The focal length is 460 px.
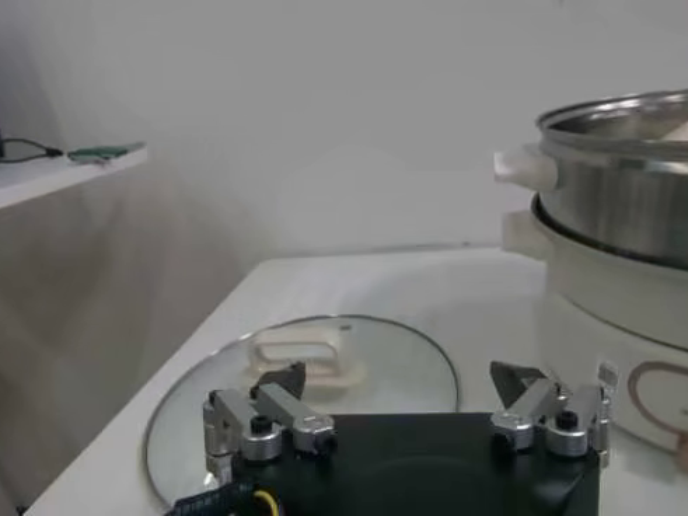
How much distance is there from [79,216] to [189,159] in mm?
247

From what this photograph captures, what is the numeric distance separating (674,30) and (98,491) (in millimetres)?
779

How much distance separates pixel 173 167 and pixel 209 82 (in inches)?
5.98

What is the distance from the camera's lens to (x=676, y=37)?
54.4cm

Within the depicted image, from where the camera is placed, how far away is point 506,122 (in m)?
0.628

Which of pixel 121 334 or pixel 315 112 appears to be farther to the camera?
pixel 121 334

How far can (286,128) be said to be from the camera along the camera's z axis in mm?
698

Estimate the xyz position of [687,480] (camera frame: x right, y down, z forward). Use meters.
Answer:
(0.229, 0.148, 0.287)

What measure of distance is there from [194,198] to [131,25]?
0.859ft

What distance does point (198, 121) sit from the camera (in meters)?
0.724

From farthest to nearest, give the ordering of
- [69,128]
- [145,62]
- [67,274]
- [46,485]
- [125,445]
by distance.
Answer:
1. [46,485]
2. [67,274]
3. [69,128]
4. [145,62]
5. [125,445]

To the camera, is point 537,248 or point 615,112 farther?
point 615,112

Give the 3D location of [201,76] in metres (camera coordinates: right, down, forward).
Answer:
(-0.210, -0.268, 0.696)

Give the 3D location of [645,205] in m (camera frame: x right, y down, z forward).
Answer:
(0.175, -0.030, 0.254)

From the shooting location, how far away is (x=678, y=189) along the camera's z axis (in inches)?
9.33

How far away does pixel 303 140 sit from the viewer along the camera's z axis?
70.0cm

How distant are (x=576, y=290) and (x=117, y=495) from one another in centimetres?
37.7

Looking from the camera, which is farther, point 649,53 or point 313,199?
point 313,199

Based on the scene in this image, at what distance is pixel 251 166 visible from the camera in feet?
2.405

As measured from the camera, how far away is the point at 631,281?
0.277m

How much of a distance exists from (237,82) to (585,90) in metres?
0.487

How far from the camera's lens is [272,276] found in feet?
2.315

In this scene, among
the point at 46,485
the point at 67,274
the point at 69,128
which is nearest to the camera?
the point at 69,128
